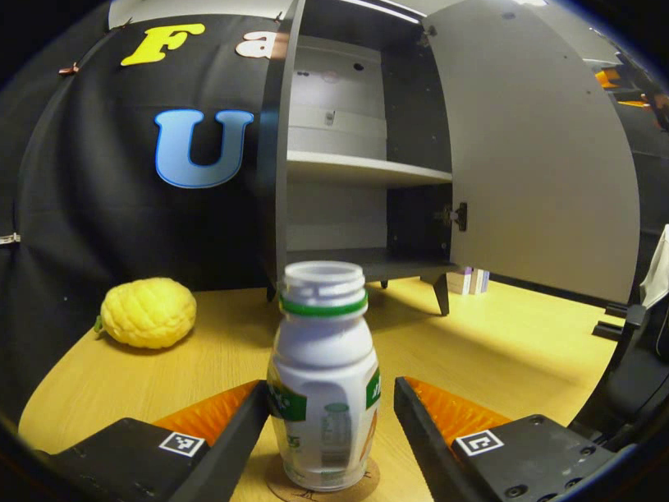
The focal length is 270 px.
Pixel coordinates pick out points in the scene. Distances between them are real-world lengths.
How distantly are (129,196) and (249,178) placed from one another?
380 mm

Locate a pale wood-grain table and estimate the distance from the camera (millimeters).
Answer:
[504,354], 344 millimeters

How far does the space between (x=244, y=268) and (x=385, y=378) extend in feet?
1.93

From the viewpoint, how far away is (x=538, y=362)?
0.967ft

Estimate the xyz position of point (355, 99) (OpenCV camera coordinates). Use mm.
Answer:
(61, -502, 643)

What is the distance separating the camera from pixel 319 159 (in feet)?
1.14

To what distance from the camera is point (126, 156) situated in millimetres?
537

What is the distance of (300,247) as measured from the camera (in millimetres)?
621

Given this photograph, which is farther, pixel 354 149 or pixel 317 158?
pixel 354 149

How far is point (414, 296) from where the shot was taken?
0.67 m

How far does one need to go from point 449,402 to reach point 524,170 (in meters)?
0.40

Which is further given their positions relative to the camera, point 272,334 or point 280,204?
point 272,334

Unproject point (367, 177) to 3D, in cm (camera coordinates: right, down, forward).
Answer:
(6.3, -16.0, 47.9)

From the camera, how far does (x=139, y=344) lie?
1.020ft

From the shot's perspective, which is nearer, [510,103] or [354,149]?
[510,103]

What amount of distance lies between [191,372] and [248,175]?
0.63 metres

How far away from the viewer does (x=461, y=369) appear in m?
0.32

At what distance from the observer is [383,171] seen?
407 millimetres

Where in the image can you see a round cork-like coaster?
(323, 495)
